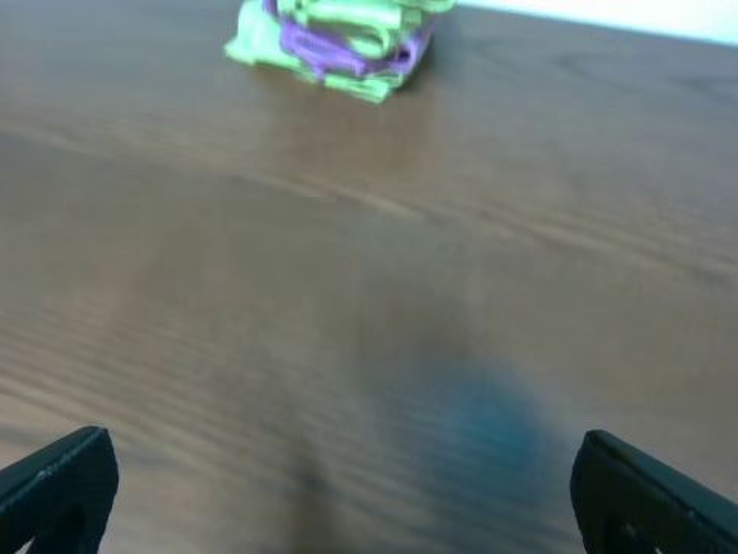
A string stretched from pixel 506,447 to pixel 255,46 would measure 15 inches.
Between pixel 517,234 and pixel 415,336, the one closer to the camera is pixel 415,336.
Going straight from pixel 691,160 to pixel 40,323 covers 18 inches.
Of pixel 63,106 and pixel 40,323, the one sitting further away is pixel 63,106.
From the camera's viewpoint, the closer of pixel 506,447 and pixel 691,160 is pixel 506,447.
